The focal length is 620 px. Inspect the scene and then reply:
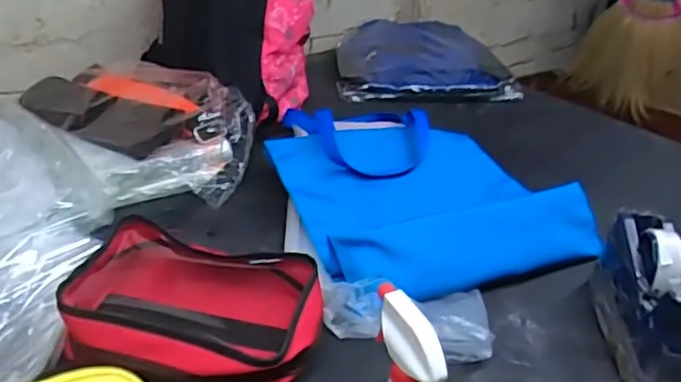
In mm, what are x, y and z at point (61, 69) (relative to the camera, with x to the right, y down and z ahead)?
(-510, -223, 1128)

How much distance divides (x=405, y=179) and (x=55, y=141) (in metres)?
0.533

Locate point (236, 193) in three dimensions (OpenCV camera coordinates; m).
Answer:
(-0.154, 0.003, 0.914)

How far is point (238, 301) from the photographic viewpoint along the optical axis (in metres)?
0.697

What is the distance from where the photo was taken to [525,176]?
1.170 metres

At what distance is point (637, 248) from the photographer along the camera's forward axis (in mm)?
698

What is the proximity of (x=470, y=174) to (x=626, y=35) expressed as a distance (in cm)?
112.7

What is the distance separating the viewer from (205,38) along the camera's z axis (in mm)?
1027

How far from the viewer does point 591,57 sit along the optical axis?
6.158 feet

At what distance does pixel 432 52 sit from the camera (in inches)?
57.45

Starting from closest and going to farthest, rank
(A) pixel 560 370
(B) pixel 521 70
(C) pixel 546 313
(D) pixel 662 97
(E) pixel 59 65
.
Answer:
(A) pixel 560 370 → (C) pixel 546 313 → (E) pixel 59 65 → (D) pixel 662 97 → (B) pixel 521 70

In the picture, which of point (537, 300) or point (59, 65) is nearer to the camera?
point (537, 300)

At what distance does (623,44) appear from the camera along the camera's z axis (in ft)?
5.927

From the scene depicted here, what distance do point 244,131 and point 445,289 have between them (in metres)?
0.414

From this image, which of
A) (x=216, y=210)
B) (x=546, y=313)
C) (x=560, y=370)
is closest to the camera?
(x=560, y=370)

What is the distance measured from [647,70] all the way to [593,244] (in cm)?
119.1

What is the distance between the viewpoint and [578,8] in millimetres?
2237

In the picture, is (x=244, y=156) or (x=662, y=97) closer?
(x=244, y=156)

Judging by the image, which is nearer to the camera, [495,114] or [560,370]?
[560,370]

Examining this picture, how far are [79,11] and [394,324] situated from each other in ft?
3.183

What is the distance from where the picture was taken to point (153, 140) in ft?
2.842

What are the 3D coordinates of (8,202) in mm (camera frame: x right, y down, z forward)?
(-418, 15, 777)

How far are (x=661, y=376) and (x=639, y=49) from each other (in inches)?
55.82
